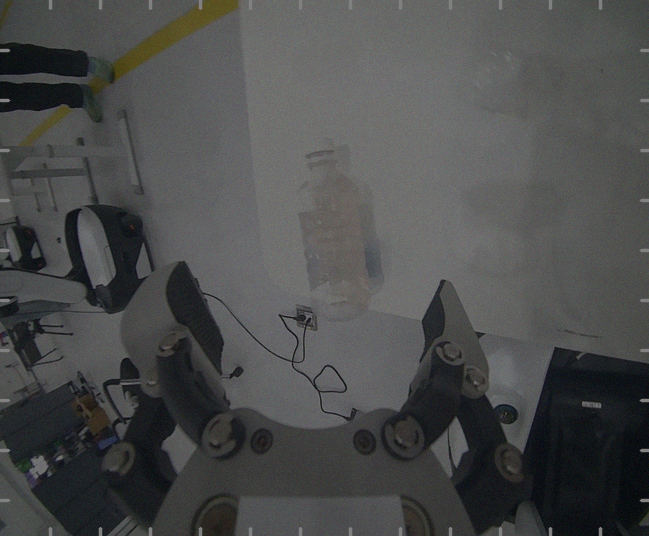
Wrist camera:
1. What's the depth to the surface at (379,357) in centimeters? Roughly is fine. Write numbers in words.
one hundred four centimetres
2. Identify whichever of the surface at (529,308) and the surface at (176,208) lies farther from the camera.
the surface at (176,208)
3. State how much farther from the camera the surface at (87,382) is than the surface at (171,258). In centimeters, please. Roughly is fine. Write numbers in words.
two hundred eight centimetres
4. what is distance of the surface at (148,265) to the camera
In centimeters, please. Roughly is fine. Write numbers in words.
one hundred fifty-nine centimetres
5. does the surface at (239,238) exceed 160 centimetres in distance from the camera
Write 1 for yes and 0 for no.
0
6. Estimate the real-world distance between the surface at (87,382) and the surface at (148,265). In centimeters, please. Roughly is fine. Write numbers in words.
three hundred sixty-nine centimetres
